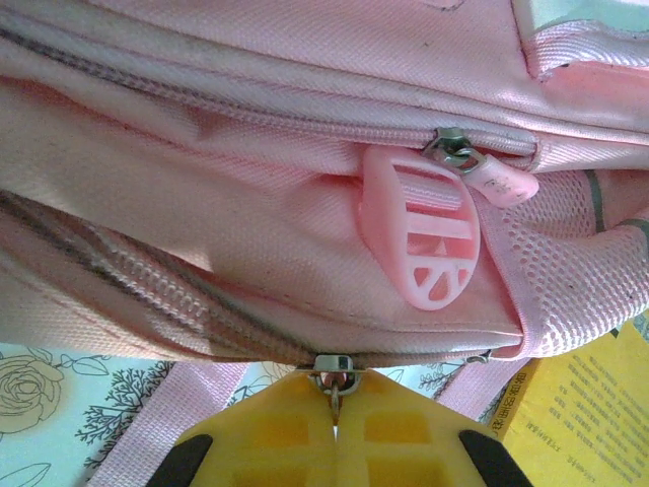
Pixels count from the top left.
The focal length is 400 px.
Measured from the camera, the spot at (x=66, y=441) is 13.9cm away.
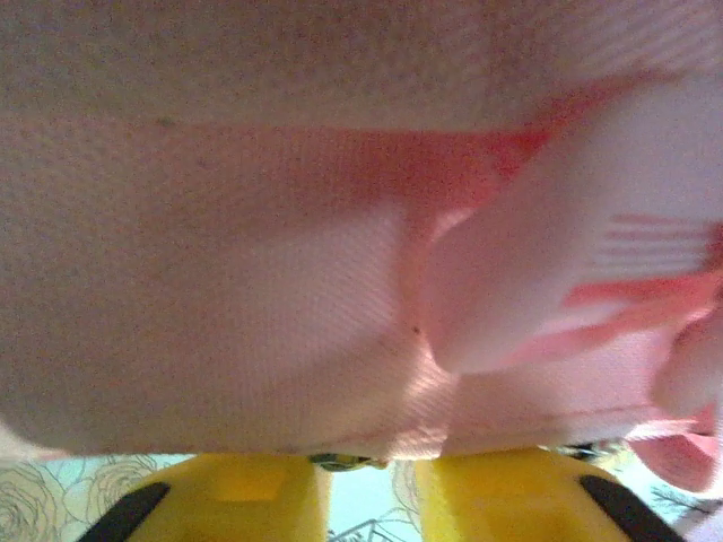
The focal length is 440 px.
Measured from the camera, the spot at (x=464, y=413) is 7.3cm away.
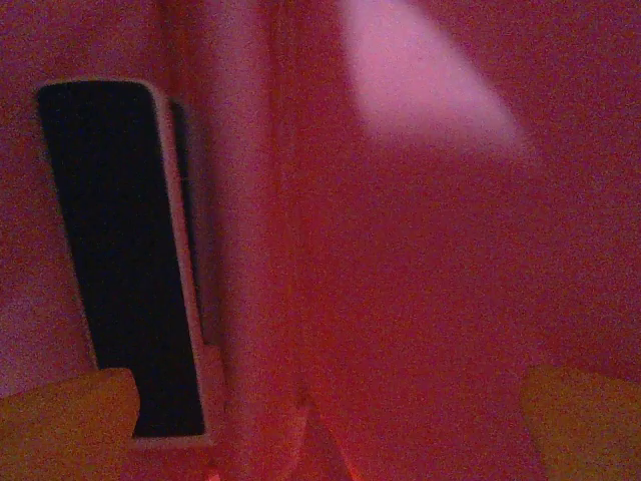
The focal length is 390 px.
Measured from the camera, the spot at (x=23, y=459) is 6.1cm away.
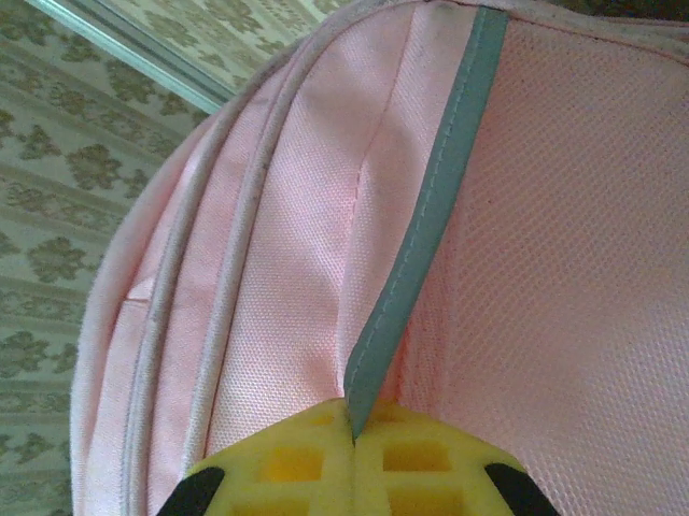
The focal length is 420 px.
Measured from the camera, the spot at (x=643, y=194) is 12.4cm away.
